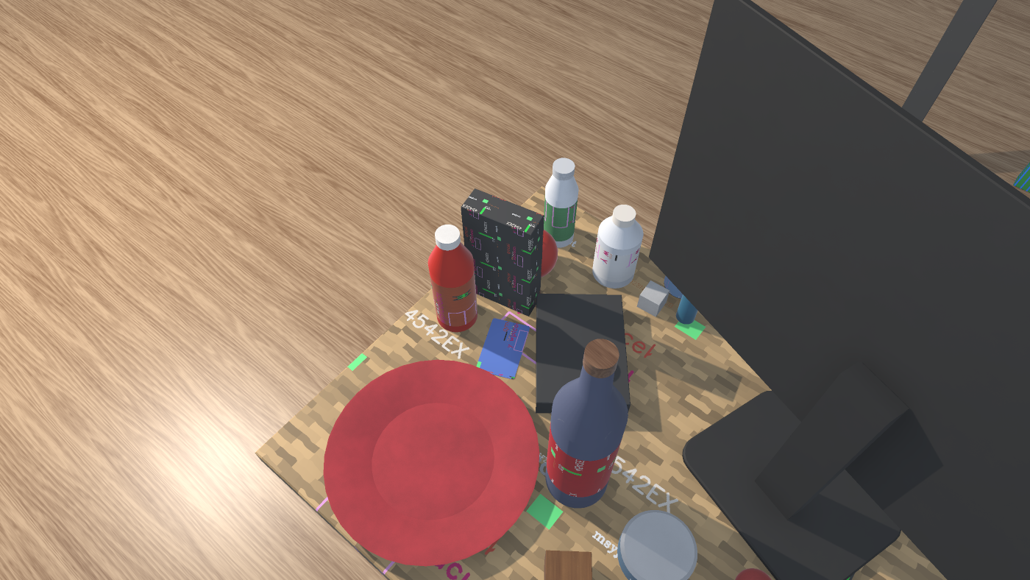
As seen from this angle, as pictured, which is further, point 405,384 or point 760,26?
point 405,384

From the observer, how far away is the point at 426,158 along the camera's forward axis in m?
2.13

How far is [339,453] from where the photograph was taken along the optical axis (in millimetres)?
853

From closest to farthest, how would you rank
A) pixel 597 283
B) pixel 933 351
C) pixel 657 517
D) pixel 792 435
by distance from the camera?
pixel 933 351, pixel 792 435, pixel 657 517, pixel 597 283

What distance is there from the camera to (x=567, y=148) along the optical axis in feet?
7.07

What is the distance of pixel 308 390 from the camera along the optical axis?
5.512ft

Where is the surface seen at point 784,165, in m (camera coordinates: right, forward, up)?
(0.232, 0.601, 0.107)

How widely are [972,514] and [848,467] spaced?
12.9 cm

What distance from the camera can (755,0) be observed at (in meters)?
2.61

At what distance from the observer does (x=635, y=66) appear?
238.3cm

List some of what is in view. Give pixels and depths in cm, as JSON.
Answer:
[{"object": "bottle", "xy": [586, 430], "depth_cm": 66.7}]

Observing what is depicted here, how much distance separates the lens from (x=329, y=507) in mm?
830

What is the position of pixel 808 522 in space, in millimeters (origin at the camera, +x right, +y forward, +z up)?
(340, 810, -270)

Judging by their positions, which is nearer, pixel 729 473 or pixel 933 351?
pixel 933 351

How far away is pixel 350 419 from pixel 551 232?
1.283 feet

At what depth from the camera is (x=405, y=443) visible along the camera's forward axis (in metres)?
0.87

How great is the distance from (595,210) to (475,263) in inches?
44.03

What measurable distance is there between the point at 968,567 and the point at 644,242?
4.502ft
